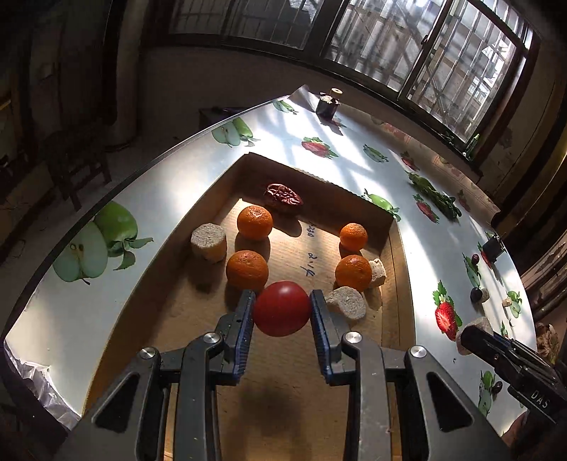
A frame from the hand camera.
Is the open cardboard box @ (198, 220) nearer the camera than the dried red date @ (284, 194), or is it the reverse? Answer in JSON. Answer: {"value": "open cardboard box"}
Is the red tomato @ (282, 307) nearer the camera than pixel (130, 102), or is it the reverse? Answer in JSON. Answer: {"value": "red tomato @ (282, 307)"}
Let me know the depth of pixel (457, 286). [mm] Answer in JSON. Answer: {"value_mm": 273}
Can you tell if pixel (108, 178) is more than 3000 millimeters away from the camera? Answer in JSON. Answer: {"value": false}
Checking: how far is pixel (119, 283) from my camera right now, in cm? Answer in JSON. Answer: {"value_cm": 13.8}
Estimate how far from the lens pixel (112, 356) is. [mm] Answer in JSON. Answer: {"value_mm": 85}
